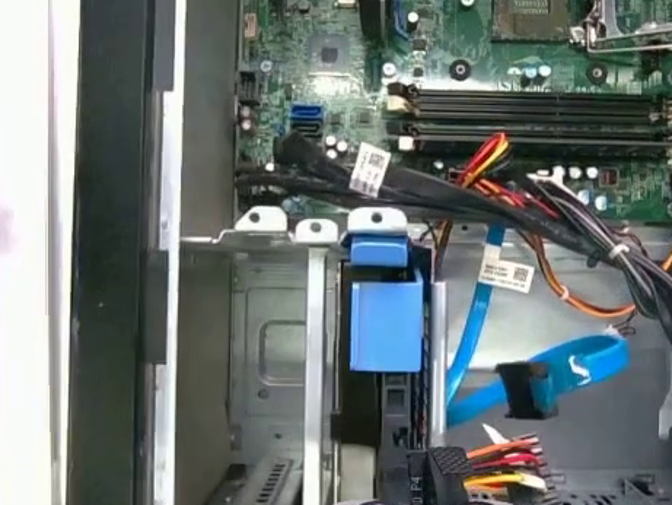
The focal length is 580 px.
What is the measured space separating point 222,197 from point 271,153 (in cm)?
4.4

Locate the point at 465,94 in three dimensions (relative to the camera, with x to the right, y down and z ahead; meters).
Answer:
(0.069, -0.084, 0.302)

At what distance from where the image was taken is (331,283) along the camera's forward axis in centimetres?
17.9

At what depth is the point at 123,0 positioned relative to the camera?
6.32 inches

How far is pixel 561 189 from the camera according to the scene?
0.870 ft

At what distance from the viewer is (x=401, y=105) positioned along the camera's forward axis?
29.3 centimetres

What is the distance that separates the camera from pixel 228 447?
31.3 centimetres

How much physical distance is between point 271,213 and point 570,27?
22.7 centimetres

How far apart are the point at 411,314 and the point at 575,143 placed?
0.521 ft

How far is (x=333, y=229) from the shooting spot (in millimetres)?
171

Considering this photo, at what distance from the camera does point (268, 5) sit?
1.040ft

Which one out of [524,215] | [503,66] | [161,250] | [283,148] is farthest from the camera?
[503,66]

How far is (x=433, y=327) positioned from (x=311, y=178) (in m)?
0.104

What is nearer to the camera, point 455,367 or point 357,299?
point 357,299

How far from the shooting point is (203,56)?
9.51 inches

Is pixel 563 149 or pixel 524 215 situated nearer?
pixel 524 215

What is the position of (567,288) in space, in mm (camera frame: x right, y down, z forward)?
(129, 20, 312)

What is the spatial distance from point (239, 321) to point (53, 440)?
0.423ft

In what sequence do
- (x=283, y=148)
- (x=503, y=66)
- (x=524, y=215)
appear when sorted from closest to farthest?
(x=524, y=215)
(x=283, y=148)
(x=503, y=66)

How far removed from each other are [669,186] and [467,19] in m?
0.142

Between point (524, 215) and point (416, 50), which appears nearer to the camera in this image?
point (524, 215)

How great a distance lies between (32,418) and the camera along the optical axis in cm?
34.4

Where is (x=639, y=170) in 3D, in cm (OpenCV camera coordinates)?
(16.5, -4.5, 30.1)
